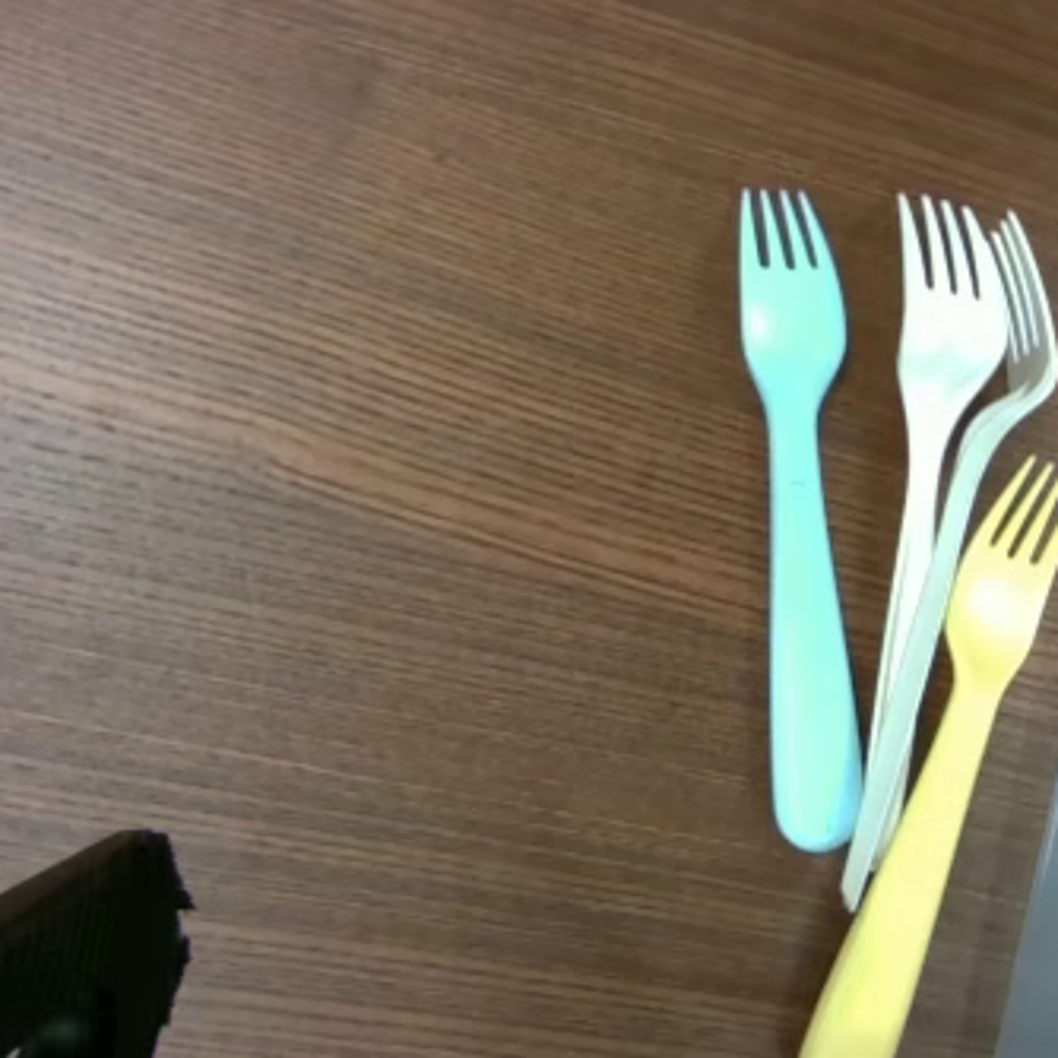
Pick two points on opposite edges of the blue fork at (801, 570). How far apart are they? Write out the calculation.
True size ≈ 15.8 cm
Endpoints: (788, 193), (812, 851)
Size in the image = sqrt((812 - 788)^2 + (851 - 193)^2) = 658 px
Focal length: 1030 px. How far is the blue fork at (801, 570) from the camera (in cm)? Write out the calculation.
Depth = focal length * true size / size in the image = 1030 * 15.8 / 658 = 24.7 cm
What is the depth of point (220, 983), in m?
0.214
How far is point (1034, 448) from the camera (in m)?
0.266
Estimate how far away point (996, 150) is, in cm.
27.1
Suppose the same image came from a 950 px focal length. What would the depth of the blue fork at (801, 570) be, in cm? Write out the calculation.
Depth = focal length * true size / size in the image = 950 * 15.8 / 658 = 22.8 cm
